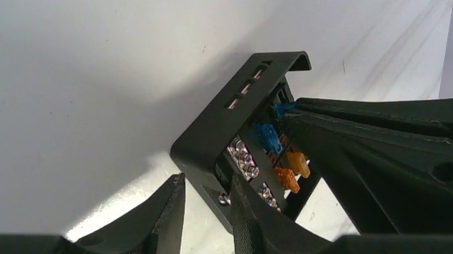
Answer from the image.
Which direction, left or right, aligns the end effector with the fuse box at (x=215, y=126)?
Right

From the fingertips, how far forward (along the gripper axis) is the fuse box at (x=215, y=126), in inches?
About 0.9 inches

